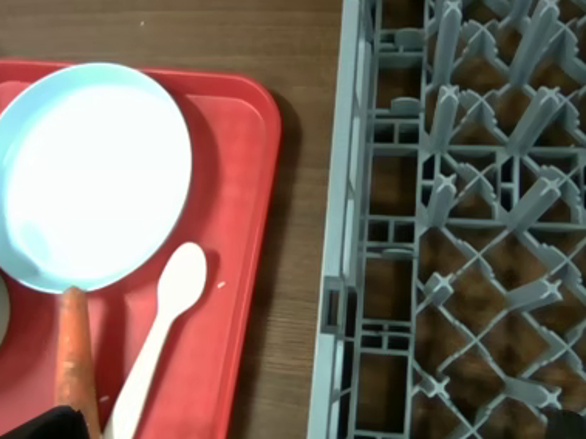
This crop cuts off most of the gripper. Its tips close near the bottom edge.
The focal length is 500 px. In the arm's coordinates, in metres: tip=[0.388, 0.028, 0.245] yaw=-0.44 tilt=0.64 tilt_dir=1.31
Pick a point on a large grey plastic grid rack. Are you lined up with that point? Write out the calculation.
Large grey plastic grid rack: pixel (575, 173)
Spot straight below the gripper: (361, 376)
Error right in the image ≈ 0.143 m
Error up in the image ≈ 0.134 m
Image right, in the arm's axes = (cos(yaw), sin(yaw)) = (cos(-0.44), sin(-0.44)) = (0.905, -0.426)
Image up, in the arm's axes = (-sin(yaw), cos(yaw)) = (0.426, 0.905)
Move = error right × image right + error up × image up = 0.143 × (0.905, -0.426) + 0.134 × (0.426, 0.905) = (0.186, 0.060) m
Goal = tip + move = (0.388, 0.028) + (0.186, 0.060) = (0.574, 0.088) m
Length of the move = √(0.186² + 0.060²) = 0.195 m
Lined up (within 0.02 m)? 0.195 ≥ 0.02, so no
